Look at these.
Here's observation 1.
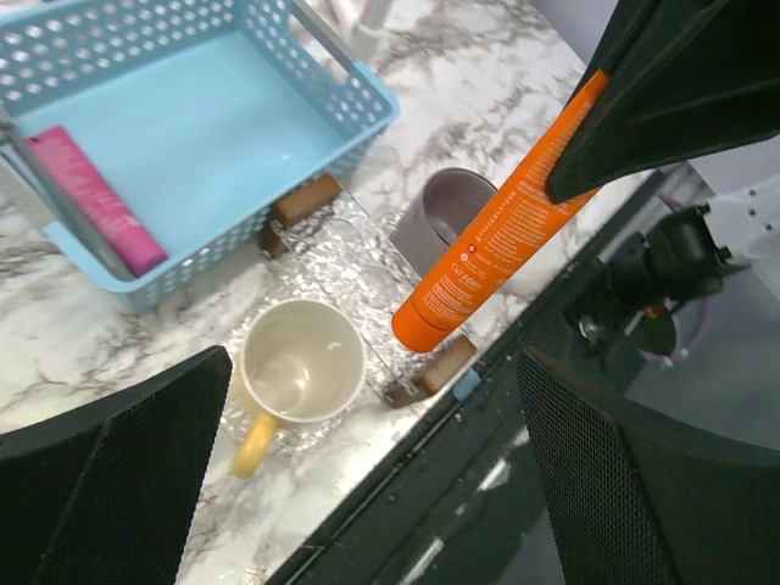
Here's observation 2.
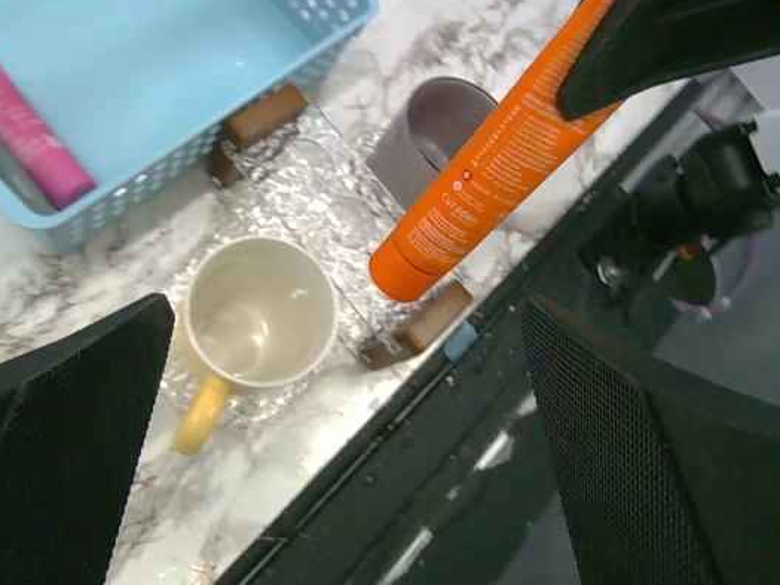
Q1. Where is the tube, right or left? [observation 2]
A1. right

